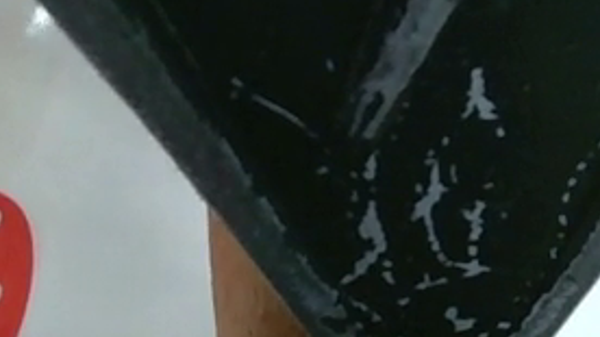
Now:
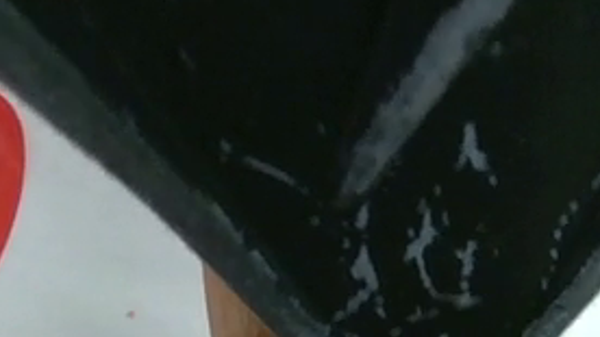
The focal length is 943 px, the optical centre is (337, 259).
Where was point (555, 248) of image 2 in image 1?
on the gripper
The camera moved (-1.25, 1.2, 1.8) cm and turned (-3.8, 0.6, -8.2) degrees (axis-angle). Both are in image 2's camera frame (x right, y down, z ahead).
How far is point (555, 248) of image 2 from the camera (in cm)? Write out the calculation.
Same point in image 1: it moves with the camera, so can't triangulate
Depth by eye ~ 6.7 cm
